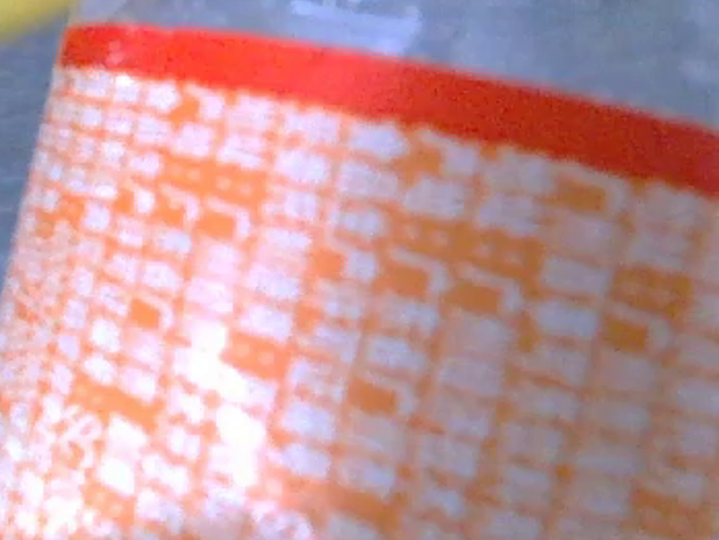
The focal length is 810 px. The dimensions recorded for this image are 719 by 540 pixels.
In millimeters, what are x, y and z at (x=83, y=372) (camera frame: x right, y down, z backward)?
(-19, 7, -55)

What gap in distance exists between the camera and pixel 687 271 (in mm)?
52

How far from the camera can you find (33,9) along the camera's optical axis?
0.382 ft

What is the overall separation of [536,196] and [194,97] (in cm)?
2.3

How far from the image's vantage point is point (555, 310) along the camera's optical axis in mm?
51

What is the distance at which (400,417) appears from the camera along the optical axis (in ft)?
0.166

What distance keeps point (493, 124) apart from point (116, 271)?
0.088 ft

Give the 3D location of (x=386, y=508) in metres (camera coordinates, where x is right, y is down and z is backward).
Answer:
(0.001, 0.014, -0.051)

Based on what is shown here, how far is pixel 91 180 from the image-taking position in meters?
0.056

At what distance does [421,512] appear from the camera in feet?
0.166

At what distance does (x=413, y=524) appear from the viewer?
5.1cm

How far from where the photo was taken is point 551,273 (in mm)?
51

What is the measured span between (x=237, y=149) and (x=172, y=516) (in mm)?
24

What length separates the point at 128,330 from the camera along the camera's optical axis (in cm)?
5.4

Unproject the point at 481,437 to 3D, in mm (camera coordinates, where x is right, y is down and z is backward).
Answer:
(7, 10, -51)
